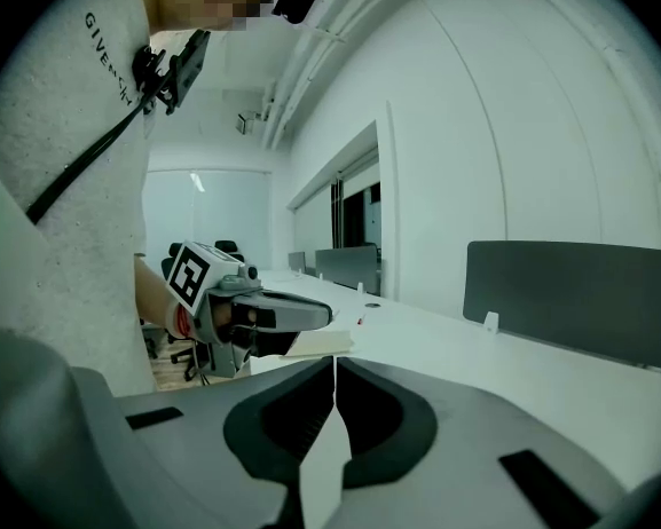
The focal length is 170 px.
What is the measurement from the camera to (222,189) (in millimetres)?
2349

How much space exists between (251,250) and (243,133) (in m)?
2.00

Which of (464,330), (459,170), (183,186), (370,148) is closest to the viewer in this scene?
(464,330)

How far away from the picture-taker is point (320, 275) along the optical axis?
1.50 meters

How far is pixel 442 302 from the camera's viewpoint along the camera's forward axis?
64.2 cm

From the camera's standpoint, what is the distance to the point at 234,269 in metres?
0.21

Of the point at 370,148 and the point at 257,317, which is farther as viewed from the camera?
the point at 370,148

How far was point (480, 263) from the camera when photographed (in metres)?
0.41

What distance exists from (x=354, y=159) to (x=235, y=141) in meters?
2.33

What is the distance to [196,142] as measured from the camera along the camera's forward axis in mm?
2056

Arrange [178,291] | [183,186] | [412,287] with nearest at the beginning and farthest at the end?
1. [178,291]
2. [412,287]
3. [183,186]

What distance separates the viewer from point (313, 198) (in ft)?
7.11

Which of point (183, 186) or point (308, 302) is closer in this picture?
point (308, 302)

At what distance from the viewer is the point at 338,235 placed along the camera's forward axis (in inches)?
67.79

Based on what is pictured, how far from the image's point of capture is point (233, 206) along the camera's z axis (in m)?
2.44

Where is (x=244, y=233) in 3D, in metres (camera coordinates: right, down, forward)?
(-1.348, -0.501, 2.553)

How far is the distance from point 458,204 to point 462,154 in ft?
0.67

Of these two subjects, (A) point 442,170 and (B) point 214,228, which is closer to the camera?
(A) point 442,170

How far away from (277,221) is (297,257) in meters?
1.01

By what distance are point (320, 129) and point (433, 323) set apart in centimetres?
204.6

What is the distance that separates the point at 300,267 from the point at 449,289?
163.5cm

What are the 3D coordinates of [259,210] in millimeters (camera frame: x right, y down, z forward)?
(-1143, -882, 2631)

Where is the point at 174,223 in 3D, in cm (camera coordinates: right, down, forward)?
(-232.4, -62.5, 206.0)
